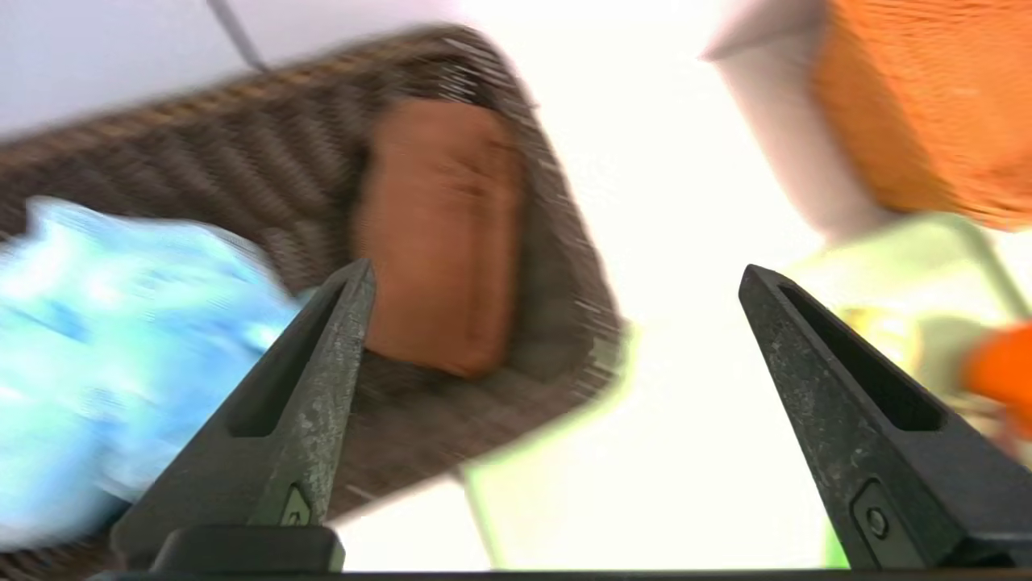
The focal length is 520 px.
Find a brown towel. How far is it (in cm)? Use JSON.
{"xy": [442, 186], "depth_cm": 24.1}
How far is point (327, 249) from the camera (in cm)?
31.9
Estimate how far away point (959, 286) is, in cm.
35.6
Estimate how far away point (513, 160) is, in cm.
24.5
